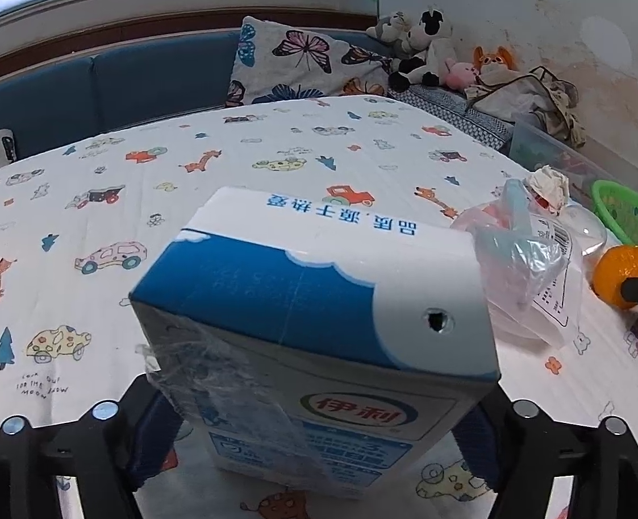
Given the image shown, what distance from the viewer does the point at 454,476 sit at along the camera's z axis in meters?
0.125

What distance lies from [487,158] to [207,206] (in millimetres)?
412

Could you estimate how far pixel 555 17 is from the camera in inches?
29.84

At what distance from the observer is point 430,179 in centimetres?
32.8

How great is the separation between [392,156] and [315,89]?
0.838 metres

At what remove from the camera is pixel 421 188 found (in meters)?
0.311

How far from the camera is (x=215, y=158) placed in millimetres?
322

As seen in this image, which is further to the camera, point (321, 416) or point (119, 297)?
point (119, 297)

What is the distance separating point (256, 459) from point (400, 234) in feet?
0.278

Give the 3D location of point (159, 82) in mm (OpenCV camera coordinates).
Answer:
(-509, -563, 932)

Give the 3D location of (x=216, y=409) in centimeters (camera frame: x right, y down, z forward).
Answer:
(-2.5, 3.6, 7.7)

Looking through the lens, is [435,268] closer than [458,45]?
Yes

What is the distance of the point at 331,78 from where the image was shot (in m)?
1.076

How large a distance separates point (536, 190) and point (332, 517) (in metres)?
0.269

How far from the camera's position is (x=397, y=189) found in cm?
30.5

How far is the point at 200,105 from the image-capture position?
3.366ft

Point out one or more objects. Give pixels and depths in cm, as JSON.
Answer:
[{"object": "blue-and-white milk carton", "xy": [313, 316], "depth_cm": 5.7}, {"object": "cartoon-print tablecloth", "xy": [86, 203], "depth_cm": 25.0}]

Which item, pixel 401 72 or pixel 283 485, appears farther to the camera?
pixel 401 72
